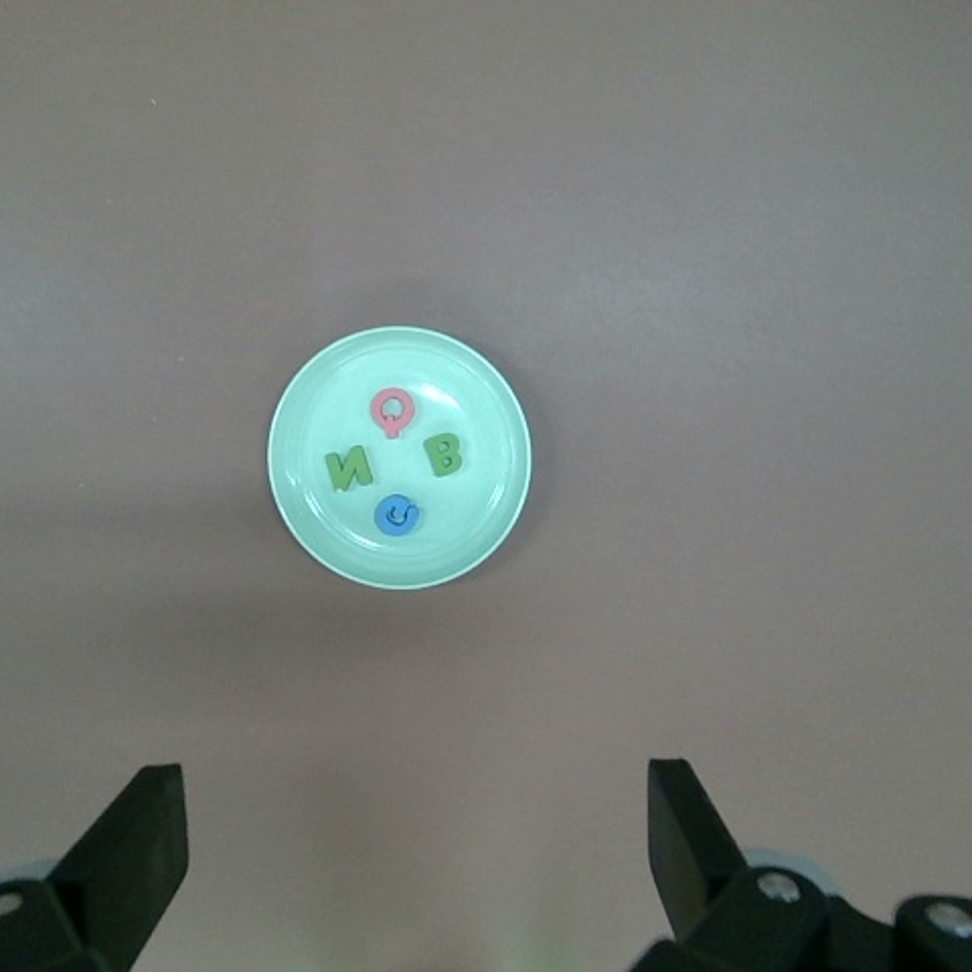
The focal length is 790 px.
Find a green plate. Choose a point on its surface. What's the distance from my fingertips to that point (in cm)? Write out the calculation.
Where the fingertips would meet: pixel (416, 774), depth ~ 16.4 cm
Green plate: pixel (397, 454), depth ~ 60.9 cm
Ahead = object depth - fingertip depth = 60.9 - 16.4 = 44.5 cm
Right of the fingertips ~ -4.4 cm
Down from the fingertips ~ -8.7 cm
Total distance = sqrt(ahead**2 + right**2 + down**2) = sqrt(44.5**2 + (-4.4)**2 + (-8.7)**2) = 45.6 cm
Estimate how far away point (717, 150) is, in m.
0.578
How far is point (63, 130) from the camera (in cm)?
59.0
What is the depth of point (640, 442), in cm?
60.7
